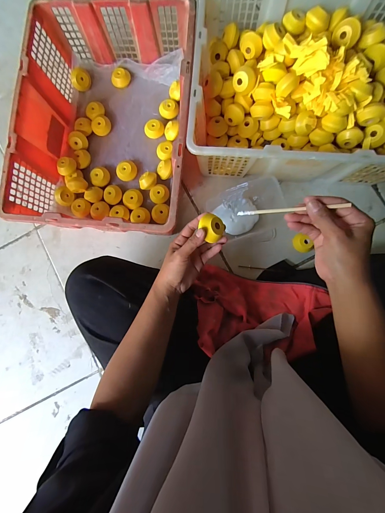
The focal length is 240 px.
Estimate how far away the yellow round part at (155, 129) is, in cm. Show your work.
Opposite edges: (154, 118), (154, 139)
Real size ≈ 5.3 cm
Size in pixels = 139 - 118 = 21 px
Depth = focal length * real size / size in pixels = 240 * 5.3 / 21 = 60.6 cm
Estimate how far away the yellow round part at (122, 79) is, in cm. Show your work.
Opposite edges: (121, 67), (121, 89)
Real size ≈ 5.8 cm
Size in pixels = 89 - 67 = 22 px
Depth = focal length * real size / size in pixels = 240 * 5.8 / 22 = 63.3 cm
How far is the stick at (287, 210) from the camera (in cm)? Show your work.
Opposite edges: (237, 214), (351, 205)
Real size ≈ 16.0 cm
Size in pixels = sqrt((351 - 237)^2 + (214 - 205)^2) = 114 px
Depth = focal length * real size / size in pixels = 240 * 16.0 / 114 = 33.7 cm
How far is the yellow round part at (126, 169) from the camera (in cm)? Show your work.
Opposite edges: (115, 171), (137, 171)
Real size ≈ 5.5 cm
Size in pixels = 137 - 115 = 22 px
Depth = focal length * real size / size in pixels = 240 * 5.5 / 22 = 60.0 cm
